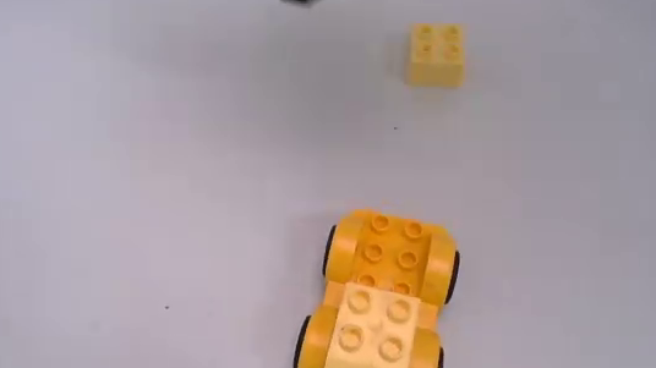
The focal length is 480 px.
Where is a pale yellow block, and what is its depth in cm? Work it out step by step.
Location: (367, 363)
Opposite edges: (331, 343), (409, 361)
Size in pixels = sqrt((409 - 331)**2 + (361 - 343)**2) = 80 px
Real size ~ 3.1 cm
Distance = focal length * real size / size in pixels = 480 * 3.1 / 80 = 18.6 cm
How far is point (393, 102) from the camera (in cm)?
29.3
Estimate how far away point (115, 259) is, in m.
0.250
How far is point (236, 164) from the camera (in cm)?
27.6
